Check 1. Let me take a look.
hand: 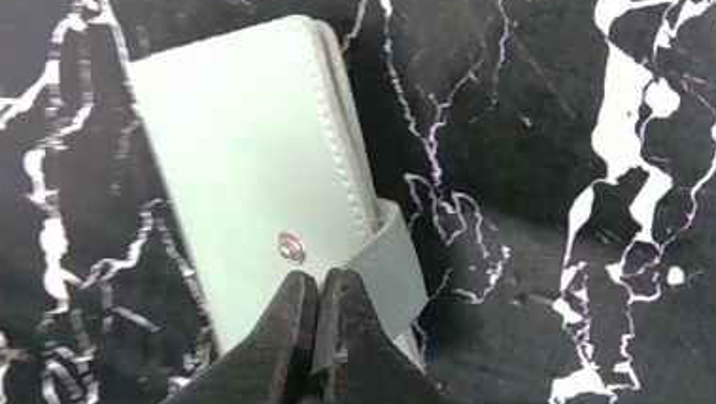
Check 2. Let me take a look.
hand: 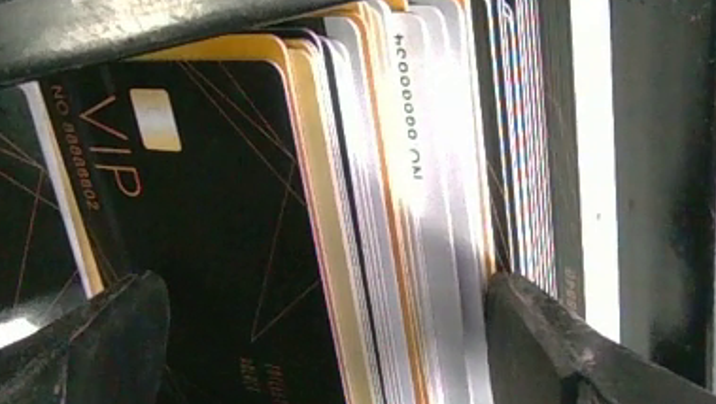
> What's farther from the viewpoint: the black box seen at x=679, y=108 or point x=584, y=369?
black box seen at x=679, y=108
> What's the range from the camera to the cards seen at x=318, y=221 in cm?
12.6
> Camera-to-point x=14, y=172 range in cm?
14.6
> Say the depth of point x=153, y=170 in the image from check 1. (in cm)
24.4
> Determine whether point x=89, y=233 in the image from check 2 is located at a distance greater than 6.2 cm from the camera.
Yep
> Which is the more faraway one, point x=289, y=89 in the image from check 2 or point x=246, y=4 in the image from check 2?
point x=289, y=89 in the image from check 2
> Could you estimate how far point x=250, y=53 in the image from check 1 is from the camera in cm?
20.1
